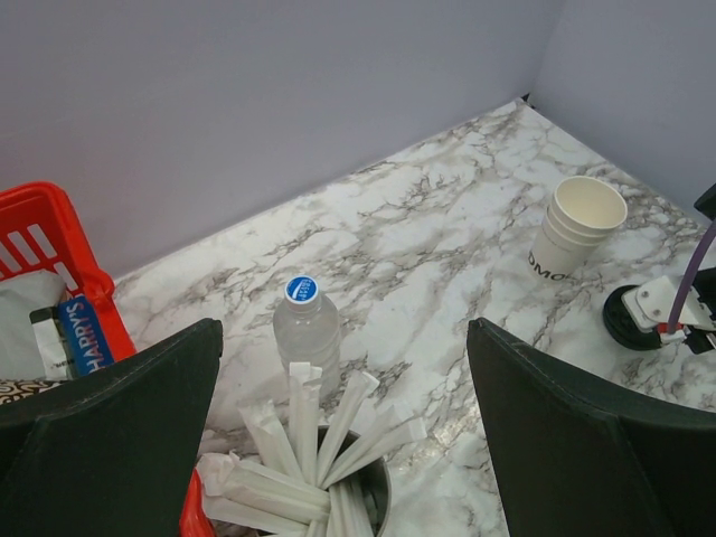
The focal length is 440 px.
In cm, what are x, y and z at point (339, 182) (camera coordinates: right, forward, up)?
(-3.6, 74.1, 15.3)

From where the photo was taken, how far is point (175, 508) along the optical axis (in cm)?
11.2

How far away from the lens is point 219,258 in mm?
641

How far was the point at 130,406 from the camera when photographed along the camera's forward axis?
0.299 feet

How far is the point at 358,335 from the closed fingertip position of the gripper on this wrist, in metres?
0.435

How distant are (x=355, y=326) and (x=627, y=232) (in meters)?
0.473

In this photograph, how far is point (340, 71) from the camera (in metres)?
0.598

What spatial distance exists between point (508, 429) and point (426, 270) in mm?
538

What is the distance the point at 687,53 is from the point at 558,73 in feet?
0.743

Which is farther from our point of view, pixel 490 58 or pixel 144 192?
pixel 490 58

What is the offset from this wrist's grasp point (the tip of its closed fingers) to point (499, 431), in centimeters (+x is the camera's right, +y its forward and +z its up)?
(4.4, -3.1, -2.4)

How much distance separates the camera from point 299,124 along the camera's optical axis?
0.621 m

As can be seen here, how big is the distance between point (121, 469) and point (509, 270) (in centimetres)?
62.4

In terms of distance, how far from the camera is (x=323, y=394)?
510mm

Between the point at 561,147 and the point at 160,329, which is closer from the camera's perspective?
the point at 160,329

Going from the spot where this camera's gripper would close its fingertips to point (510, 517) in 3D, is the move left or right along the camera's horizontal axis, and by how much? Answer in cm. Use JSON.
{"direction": "right", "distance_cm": 4.4}

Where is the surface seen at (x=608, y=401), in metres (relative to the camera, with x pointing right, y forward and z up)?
(0.044, 0.078, -0.023)

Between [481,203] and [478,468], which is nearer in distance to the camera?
[478,468]

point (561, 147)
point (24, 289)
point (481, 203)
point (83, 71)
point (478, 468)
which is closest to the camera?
point (24, 289)

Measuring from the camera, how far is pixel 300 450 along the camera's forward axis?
0.349m

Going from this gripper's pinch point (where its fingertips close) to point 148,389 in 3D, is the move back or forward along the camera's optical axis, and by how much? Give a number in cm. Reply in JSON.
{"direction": "back", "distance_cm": 5.1}

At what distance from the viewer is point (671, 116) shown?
2.394 feet

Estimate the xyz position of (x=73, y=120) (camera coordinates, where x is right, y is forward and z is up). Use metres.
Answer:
(-0.292, 0.440, 0.156)

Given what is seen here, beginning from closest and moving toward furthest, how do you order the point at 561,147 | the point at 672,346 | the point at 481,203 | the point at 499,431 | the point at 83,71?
the point at 499,431, the point at 83,71, the point at 672,346, the point at 481,203, the point at 561,147

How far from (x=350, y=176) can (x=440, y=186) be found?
154mm

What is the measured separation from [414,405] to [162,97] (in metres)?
0.455

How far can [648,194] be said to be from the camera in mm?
754
